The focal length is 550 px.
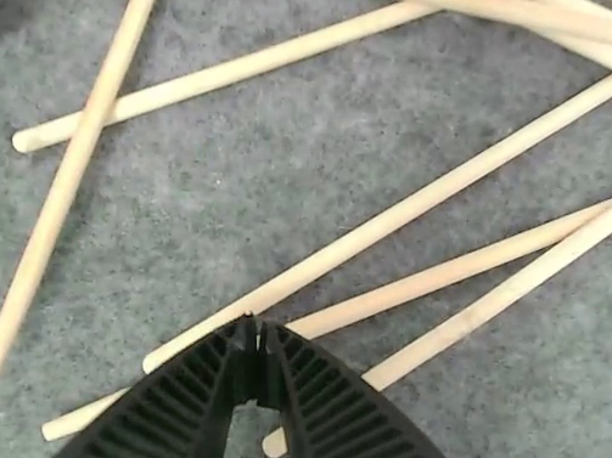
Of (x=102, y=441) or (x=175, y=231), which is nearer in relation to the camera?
(x=102, y=441)

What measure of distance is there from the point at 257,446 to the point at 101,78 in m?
0.10

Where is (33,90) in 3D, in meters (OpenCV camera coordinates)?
(-0.073, -0.037, 0.146)

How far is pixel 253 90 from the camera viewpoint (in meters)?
0.15

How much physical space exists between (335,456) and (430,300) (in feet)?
0.23

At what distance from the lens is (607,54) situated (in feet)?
0.52

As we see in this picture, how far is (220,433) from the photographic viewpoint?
0.347ft

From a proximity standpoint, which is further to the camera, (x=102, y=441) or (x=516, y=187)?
(x=516, y=187)

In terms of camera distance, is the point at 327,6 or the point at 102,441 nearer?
the point at 102,441

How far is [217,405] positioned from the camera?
102 mm

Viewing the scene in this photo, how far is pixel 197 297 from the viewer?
0.464ft

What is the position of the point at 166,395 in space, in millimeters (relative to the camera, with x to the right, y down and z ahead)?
(-25, 30, 99)

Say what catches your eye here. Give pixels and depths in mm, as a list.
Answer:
- chopstick (388, 224): 146 mm

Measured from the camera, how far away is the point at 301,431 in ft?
0.30

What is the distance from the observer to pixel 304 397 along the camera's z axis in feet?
0.34

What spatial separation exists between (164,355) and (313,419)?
0.180ft

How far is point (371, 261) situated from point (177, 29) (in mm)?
84

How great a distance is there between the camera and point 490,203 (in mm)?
154
